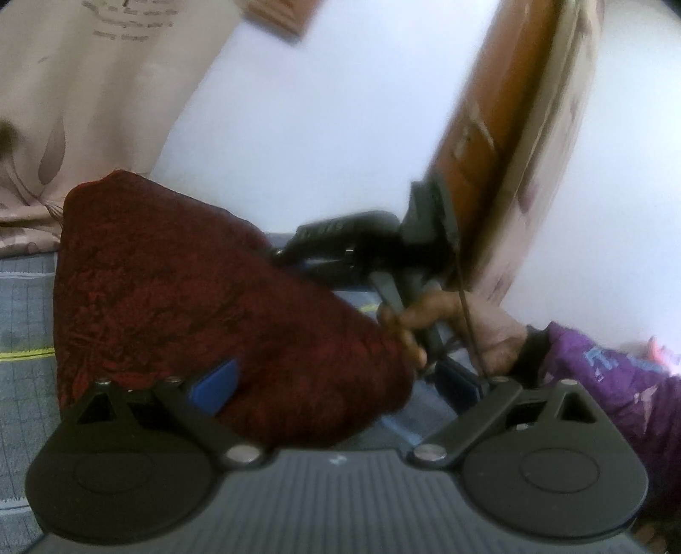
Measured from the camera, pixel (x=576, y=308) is 120 cm away.
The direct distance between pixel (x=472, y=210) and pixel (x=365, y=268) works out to 96 cm.
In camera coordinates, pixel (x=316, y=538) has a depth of 4 cm.
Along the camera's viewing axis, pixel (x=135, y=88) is 22 cm out.
